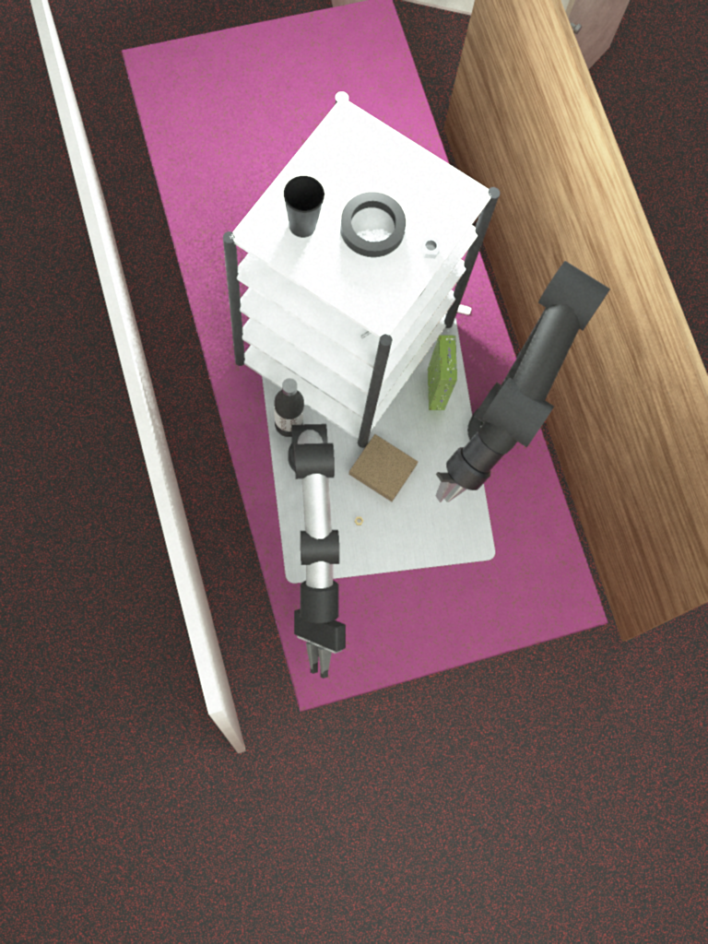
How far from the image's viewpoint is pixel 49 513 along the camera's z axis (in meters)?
3.039

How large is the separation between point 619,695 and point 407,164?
5.286ft

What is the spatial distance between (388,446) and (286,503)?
0.245m

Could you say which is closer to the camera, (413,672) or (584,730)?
(413,672)

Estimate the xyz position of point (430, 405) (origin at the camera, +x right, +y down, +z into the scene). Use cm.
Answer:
(16.2, -14.2, 245.3)

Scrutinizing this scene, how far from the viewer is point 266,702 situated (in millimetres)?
2937

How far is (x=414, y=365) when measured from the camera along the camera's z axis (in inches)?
98.04

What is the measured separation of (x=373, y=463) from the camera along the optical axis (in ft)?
7.886

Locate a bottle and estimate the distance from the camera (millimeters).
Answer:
[289,407], 2286 millimeters

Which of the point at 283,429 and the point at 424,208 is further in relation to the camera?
the point at 283,429

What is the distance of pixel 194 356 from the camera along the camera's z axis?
10.456ft

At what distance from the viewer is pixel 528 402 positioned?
193.5cm

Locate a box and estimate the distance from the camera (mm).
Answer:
(383,467), 2402 mm

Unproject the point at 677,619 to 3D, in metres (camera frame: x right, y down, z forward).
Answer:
(0.858, 0.391, 3.064)

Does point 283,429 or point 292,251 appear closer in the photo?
point 292,251

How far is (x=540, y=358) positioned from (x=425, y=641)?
68.4 centimetres

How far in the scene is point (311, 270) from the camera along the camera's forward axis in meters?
1.932

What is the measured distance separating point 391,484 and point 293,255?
625 millimetres

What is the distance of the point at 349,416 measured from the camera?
2449mm
